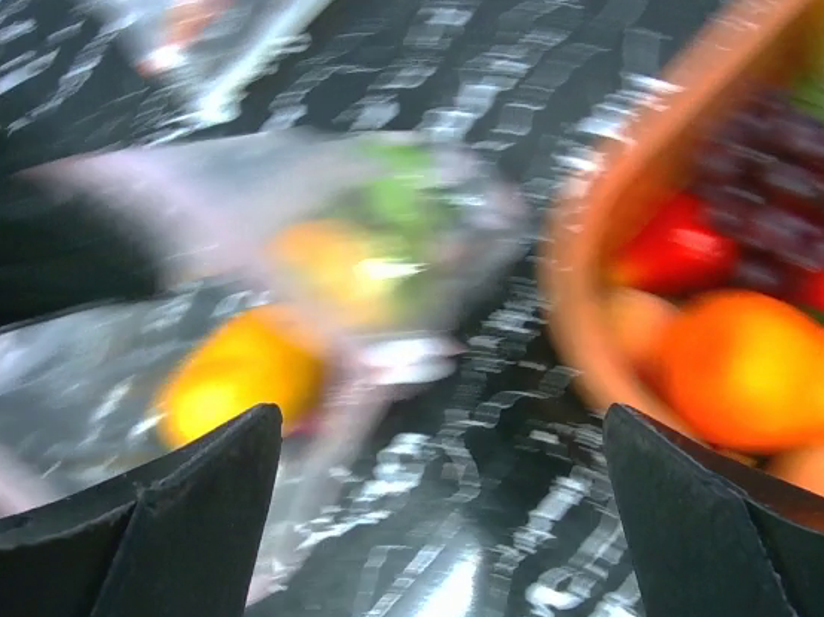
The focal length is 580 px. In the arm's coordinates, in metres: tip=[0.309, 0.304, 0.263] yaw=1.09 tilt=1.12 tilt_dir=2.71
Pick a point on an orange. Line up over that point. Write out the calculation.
Orange: at (763, 381)
Spot straight below the gripper: (480, 461)
Offset right in the picture ≈ 0.129 m
Offset up in the picture ≈ 0.027 m
Picture right, in the arm's axes = (cos(yaw), sin(yaw)) = (cos(1.09), sin(1.09)) = (0.462, 0.887)
Picture up, in the arm's axes = (-sin(yaw), cos(yaw)) = (-0.887, 0.462)
Move = offset right × picture right + offset up × picture up = 0.129 × (0.462, 0.887) + 0.027 × (-0.887, 0.462) = (0.036, 0.127) m
Target = tip + move = (0.309, 0.304) + (0.036, 0.127) = (0.345, 0.431) m
Distance to move = √(0.036² + 0.127²) = 0.132 m
Already lined up (within 0.02 m)? 0.132 ≥ 0.02, so no
